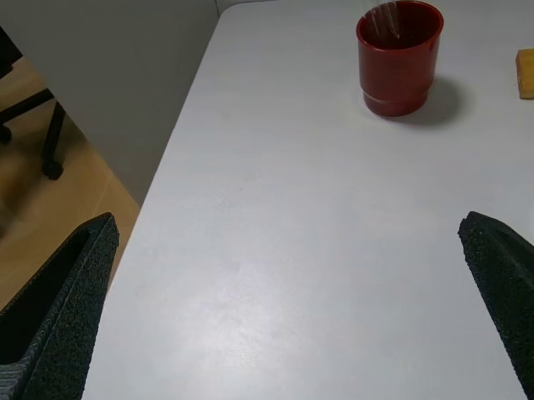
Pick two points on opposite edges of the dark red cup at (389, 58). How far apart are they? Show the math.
Physical span ≈ 7.3 cm
Opposite edges: (359, 58), (436, 58)
Span in pixels = 436 - 359 = 77 px
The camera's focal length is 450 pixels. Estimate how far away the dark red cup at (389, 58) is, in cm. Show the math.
Depth = focal length · physical span / span in pixels = 450 · 7.3 / 77 = 42.7 cm
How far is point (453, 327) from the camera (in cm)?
35.8
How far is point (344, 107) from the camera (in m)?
0.51
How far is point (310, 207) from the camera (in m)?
0.45
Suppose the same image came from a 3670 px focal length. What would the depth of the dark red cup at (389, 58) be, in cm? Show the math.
Depth = focal length · physical span / span in pixels = 3670 · 7.3 / 77 = 347.9 cm
